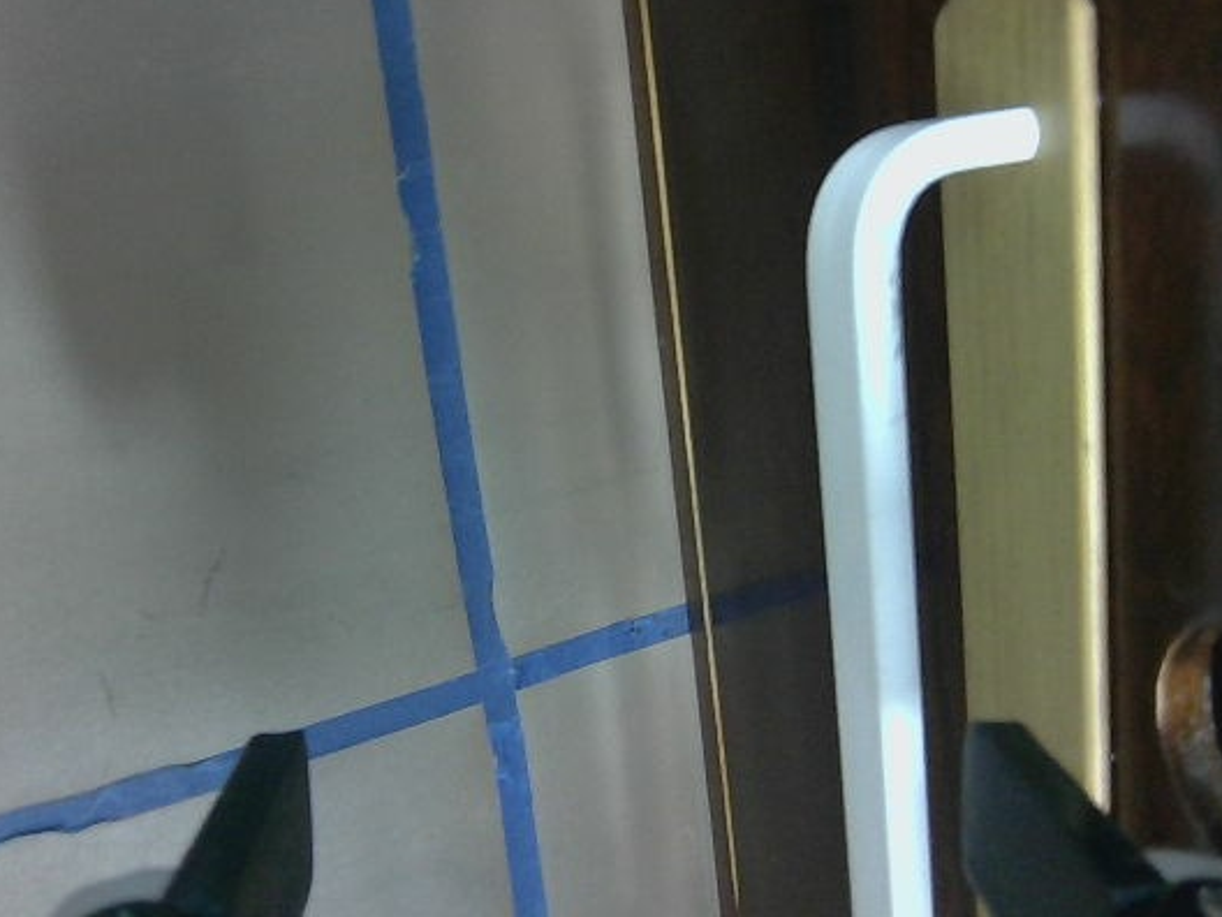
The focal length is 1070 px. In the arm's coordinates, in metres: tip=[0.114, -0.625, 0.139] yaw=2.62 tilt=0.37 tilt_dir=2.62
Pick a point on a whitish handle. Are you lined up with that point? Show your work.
Whitish handle: at (873, 186)
Going straight down, the gripper lands at: (403, 522)
Gap right in the picture ≈ 0.035 m
Gap up in the picture ≈ 0.082 m
Picture right, in the arm's axes = (cos(yaw), sin(yaw)) = (cos(2.62), sin(2.62)) = (-0.867, 0.498)
Picture up, in the arm's axes = (-sin(yaw), cos(yaw)) = (-0.498, -0.867)
Move = gap right × picture right + gap up × picture up = 0.035 × (-0.867, 0.498) + 0.082 × (-0.498, -0.867) = (-0.071, -0.054) m
New position = tip + move = (0.114, -0.625) + (-0.071, -0.054) = (0.043, -0.679) m
Length of the move = √((-0.071)² + (-0.054)²) = 0.089 m
Lined up (within 0.02 m)? 0.089 ≥ 0.02, so no
